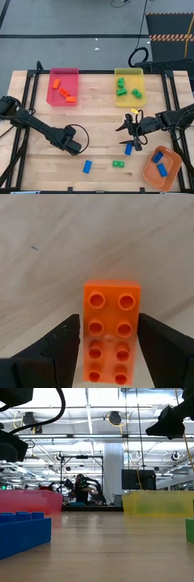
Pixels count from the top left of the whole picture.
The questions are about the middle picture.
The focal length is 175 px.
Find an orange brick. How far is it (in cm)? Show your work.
Pixel: (111, 310)
Opposite edges: (83, 329), (136, 333)
Size in pixels = √((136 − 83)² + (333 − 329)²) = 53 px
Physical size ≈ 3.0 cm
Depth = focal length × physical size ÷ size in pixels = 175 × 3.0 ÷ 53 = 9.9 cm
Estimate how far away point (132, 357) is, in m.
0.104
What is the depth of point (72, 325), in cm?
8.6
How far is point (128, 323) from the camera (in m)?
0.096
